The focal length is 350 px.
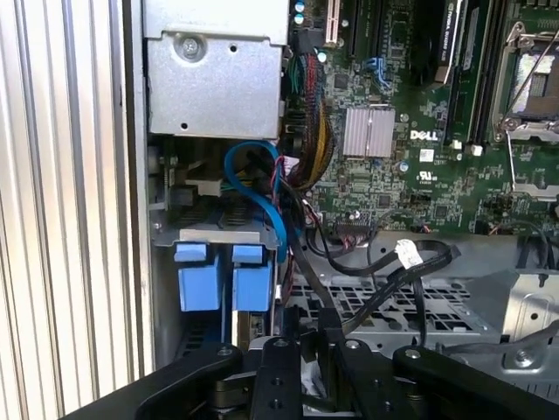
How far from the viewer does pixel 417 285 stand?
11.08 inches

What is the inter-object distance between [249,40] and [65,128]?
248 millimetres

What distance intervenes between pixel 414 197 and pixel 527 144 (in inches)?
4.61

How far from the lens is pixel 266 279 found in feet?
0.644

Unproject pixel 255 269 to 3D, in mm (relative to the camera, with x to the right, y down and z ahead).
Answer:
(-14, 31, 194)

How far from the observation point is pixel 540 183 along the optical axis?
0.331 meters

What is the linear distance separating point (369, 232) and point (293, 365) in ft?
0.823

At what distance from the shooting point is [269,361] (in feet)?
0.325

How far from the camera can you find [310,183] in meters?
0.256

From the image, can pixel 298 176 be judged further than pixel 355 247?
No

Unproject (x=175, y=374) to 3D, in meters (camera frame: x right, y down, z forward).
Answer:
(-0.029, 0.044, 0.095)

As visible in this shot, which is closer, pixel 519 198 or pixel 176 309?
pixel 176 309

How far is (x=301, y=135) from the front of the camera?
292 millimetres

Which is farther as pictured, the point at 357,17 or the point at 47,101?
the point at 47,101

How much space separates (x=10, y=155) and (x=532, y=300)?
47.2 centimetres

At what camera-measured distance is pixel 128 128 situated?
0.532 ft

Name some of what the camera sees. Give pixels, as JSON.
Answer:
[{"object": "black wire", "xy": [301, 262]}]

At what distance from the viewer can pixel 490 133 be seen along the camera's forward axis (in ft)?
1.037
